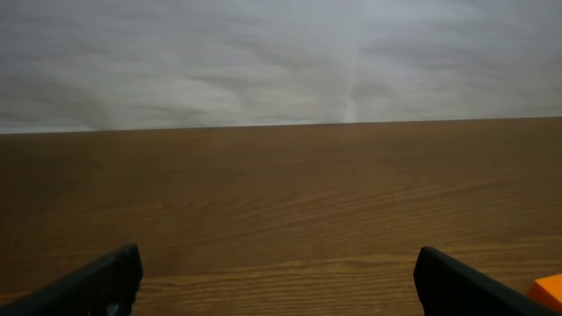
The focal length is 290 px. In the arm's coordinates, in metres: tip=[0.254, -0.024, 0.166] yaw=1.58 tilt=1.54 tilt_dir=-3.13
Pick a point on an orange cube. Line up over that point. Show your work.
Orange cube: pixel (546, 290)
Where the gripper would land: below the picture
Gap right in the picture ≈ 0.197 m
Gap up in the picture ≈ 0.083 m
Picture right, in the arm's axes = (cos(yaw), sin(yaw)) = (cos(1.58), sin(1.58)) = (-0.009, 1.000)
Picture up, in the arm's axes = (-sin(yaw), cos(yaw)) = (-1.000, -0.009)
Move = gap right × picture right + gap up × picture up = 0.197 × (-0.009, 1.000) + 0.083 × (-1.000, -0.009) = (-0.085, 0.196) m
Goal = tip + move = (0.254, -0.024) + (-0.085, 0.196) = (0.169, 0.172) m
Length of the move = √((-0.085)² + 0.196²) = 0.214 m
Lined up before the move (within 0.02 m)? 0.214 ≥ 0.02, so no
